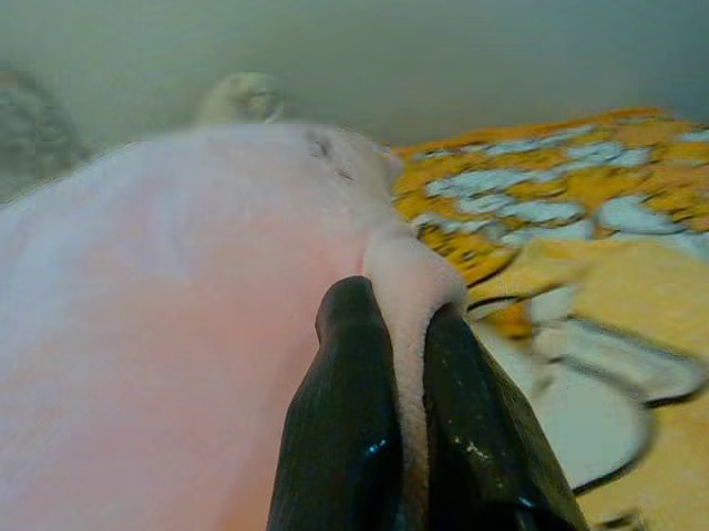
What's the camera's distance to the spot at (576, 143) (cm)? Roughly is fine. roughly 102 cm
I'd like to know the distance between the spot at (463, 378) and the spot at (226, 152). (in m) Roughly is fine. roughly 0.17 m
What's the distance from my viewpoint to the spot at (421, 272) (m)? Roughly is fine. roughly 0.08 m
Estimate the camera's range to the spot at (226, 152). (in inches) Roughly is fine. roughly 8 in
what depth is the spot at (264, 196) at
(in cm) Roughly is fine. roughly 18 cm
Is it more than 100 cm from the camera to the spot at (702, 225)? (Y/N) N
